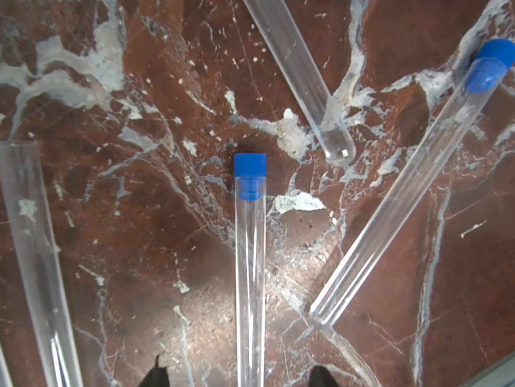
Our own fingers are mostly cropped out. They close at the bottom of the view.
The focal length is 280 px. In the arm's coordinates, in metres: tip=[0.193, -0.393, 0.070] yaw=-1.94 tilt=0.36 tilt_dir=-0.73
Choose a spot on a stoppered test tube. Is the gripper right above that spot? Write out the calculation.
Stoppered test tube: pixel (248, 278)
Going straight down, the gripper lands at: (223, 308)
Error right in the image ~ 0.014 m
Error up in the image ~ 0.015 m
Image right, in the arm's axes = (cos(yaw), sin(yaw)) = (cos(-1.94), sin(-1.94)) = (-0.361, -0.933)
Image up, in the arm's axes = (-sin(yaw), cos(yaw)) = (0.933, -0.361)
Move = error right * image right + error up * image up = 0.014 * (-0.361, -0.933) + 0.015 * (0.933, -0.361) = (0.009, -0.018) m
Target = tip + move = (0.193, -0.393) + (0.009, -0.018) = (0.202, -0.411) m
Distance to move = sqrt(0.009**2 + (-0.018)**2) = 0.02012 m
Lined up (within 0.02 m)? 0.02012 >= 0.02, so no
